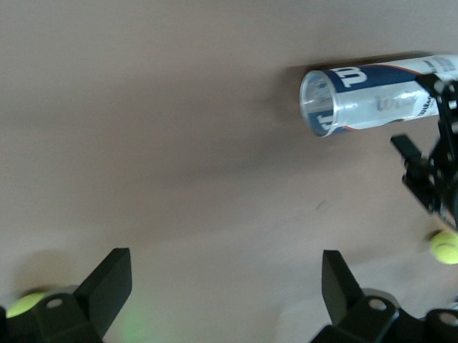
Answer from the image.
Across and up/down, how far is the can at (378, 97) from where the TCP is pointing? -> Approximately 0.152 metres right and 0.097 metres up.
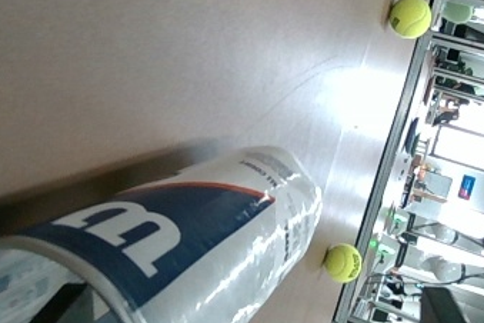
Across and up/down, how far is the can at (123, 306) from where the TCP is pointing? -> Approximately 0.035 metres left and 0.009 metres up.
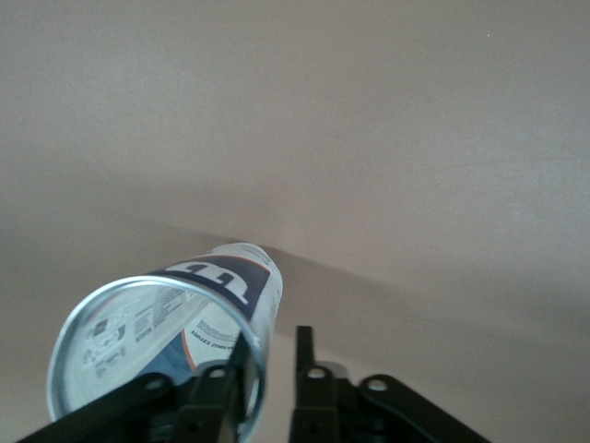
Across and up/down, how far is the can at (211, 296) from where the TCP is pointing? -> Approximately 0.023 metres left and 0.037 metres up.
